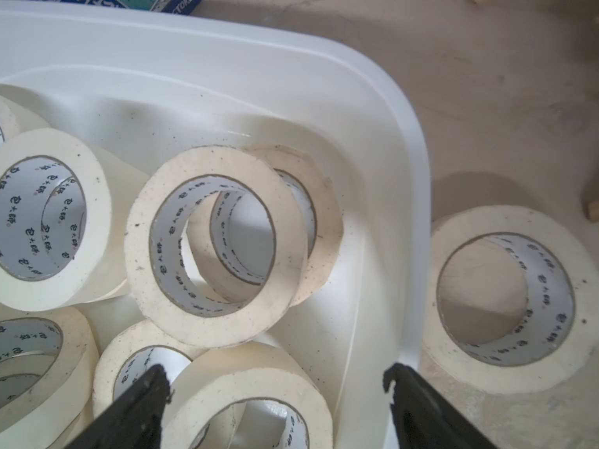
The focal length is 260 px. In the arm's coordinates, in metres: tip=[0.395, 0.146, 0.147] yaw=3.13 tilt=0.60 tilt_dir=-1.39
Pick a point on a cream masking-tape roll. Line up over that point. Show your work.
Cream masking-tape roll: at (204, 322)
Spot straight below the gripper: (300, 318)
Offset right in the picture ≈ -0.054 m
Offset up in the picture ≈ 0.008 m
Picture right, in the arm's axes = (cos(yaw), sin(yaw)) = (cos(3.13), sin(3.13)) = (-1.000, 0.012)
Picture up, in the arm's axes = (-sin(yaw), cos(yaw)) = (-0.012, -1.000)
Move = offset right · picture right + offset up · picture up = -0.054 · (-1.000, 0.012) + 0.008 · (-0.012, -1.000) = (0.054, -0.009) m
New position = tip + move = (0.395, 0.146) + (0.054, -0.009) = (0.449, 0.137) m
Distance to move = √(0.054² + (-0.009)²) = 0.055 m
Lined up already (within 0.02 m)? 0.055 ≥ 0.02, so no
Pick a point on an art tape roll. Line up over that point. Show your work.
Art tape roll: at (533, 358)
Spot straight below the gripper: (300, 318)
Offset right in the picture ≈ 0.150 m
Offset up in the picture ≈ -0.012 m
Picture right, in the arm's axes = (cos(yaw), sin(yaw)) = (cos(3.13), sin(3.13)) = (-1.000, 0.012)
Picture up, in the arm's axes = (-sin(yaw), cos(yaw)) = (-0.012, -1.000)
Move = offset right · picture right + offset up · picture up = 0.150 · (-1.000, 0.012) + (-0.012) · (-0.012, -1.000) = (-0.150, 0.014) m
New position = tip + move = (0.395, 0.146) + (-0.150, 0.014) = (0.245, 0.160) m
Distance to move = √((-0.150)² + 0.014²) = 0.151 m
Lined up already (within 0.02 m)? 0.151 ≥ 0.02, so no
